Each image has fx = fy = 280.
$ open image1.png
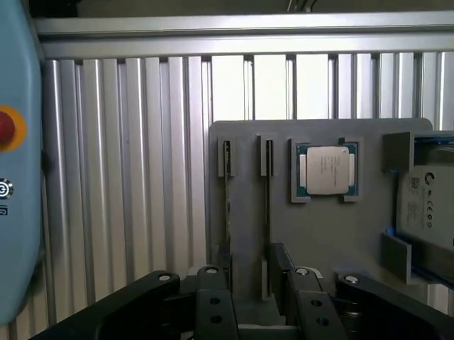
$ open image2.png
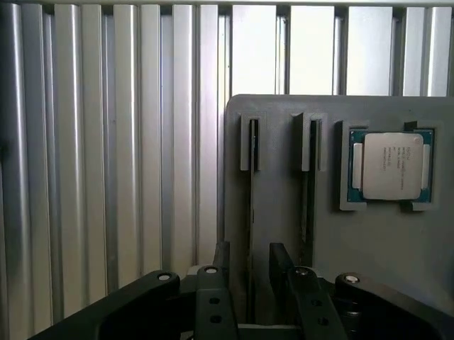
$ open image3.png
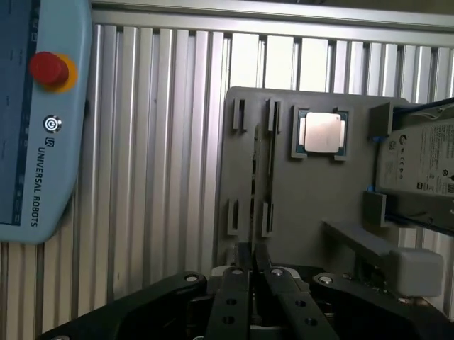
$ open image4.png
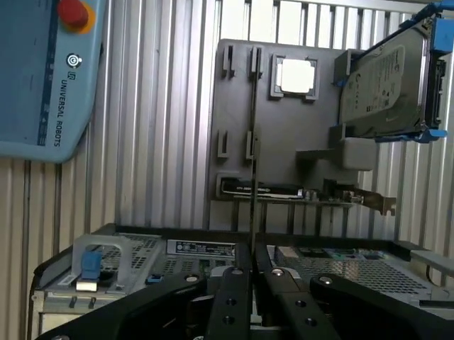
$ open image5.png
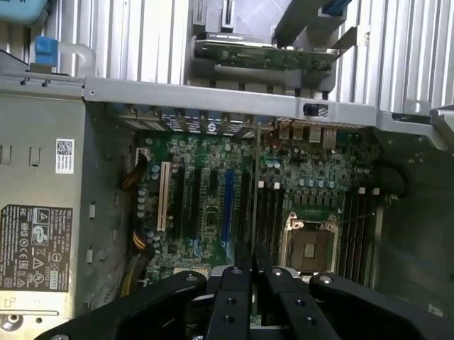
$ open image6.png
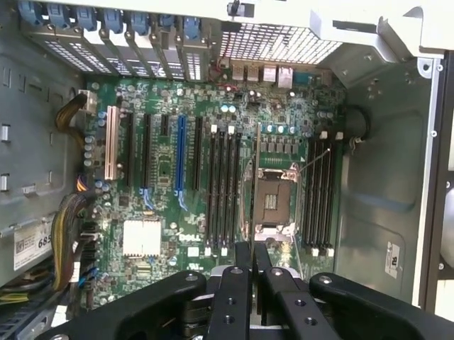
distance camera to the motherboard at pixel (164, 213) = 34.9 centimetres
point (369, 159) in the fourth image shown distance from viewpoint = 24.7 centimetres
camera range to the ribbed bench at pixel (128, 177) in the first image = 26.9 centimetres
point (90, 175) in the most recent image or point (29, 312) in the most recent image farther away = point (90, 175) in the most recent image
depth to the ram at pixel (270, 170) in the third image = 30.1 centimetres
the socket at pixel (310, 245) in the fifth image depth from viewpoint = 38.0 centimetres
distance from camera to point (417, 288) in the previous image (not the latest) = 30.9 centimetres
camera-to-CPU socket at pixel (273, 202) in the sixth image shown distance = 36.0 centimetres
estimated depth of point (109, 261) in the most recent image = 34.6 centimetres
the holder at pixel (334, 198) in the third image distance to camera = 31.4 centimetres
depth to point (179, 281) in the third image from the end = 10.1 centimetres
